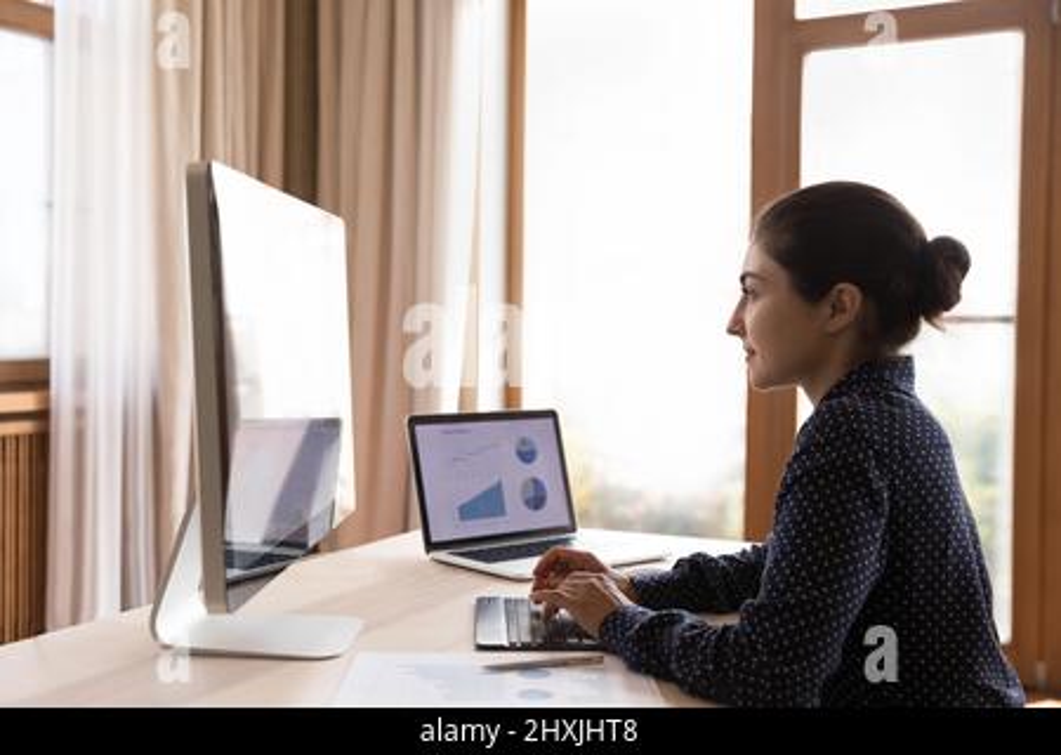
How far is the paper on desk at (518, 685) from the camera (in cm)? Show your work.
Edges: (342, 679), (651, 680)
Physical size ≈ 31.3 cm
Apparent size = √((651 - 342)² + (680 - 679)²) = 309 px
Focal length ≈ 1120 px
Distance from the camera = focal length · physical size / apparent size = 1120 · 31.3 / 309 = 113.4 cm
